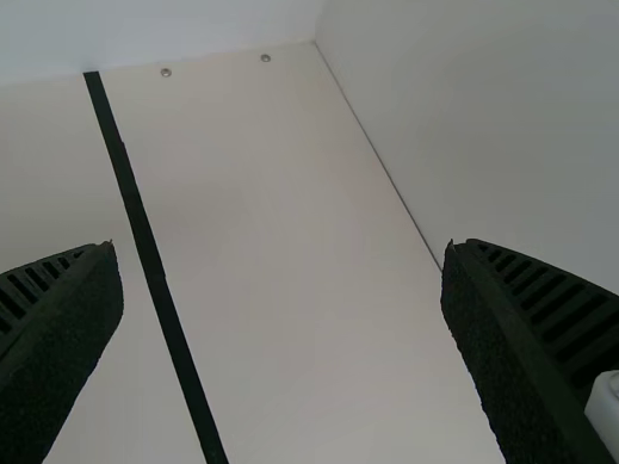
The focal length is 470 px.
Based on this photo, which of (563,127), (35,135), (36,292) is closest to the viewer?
(36,292)

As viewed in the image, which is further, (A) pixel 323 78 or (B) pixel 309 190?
(A) pixel 323 78

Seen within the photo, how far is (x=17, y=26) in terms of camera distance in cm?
49.8

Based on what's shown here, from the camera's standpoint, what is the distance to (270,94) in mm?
632

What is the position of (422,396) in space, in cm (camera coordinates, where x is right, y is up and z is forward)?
(11.9, -17.3, 49.2)

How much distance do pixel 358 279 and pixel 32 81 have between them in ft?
1.49

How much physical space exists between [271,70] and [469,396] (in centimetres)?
48.5

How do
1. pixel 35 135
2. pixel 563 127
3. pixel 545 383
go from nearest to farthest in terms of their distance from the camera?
1. pixel 545 383
2. pixel 563 127
3. pixel 35 135

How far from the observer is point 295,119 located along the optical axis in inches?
24.50

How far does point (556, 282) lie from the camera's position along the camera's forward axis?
0.300 ft

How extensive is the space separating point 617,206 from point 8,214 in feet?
1.84

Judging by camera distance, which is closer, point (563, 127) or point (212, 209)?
point (563, 127)

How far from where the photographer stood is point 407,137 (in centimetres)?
56.2

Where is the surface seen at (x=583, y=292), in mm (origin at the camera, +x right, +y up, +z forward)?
(50, -11, 85)

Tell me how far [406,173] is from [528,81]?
0.686 ft

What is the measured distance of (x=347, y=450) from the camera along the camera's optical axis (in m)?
0.45

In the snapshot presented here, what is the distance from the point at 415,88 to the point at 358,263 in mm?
209

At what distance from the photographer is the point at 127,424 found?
422mm

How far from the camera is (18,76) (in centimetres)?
55.1

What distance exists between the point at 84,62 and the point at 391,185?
413mm

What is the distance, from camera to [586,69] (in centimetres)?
34.6

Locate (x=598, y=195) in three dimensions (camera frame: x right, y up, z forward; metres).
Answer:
(0.229, 0.029, 0.366)

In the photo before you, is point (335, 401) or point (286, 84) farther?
point (286, 84)
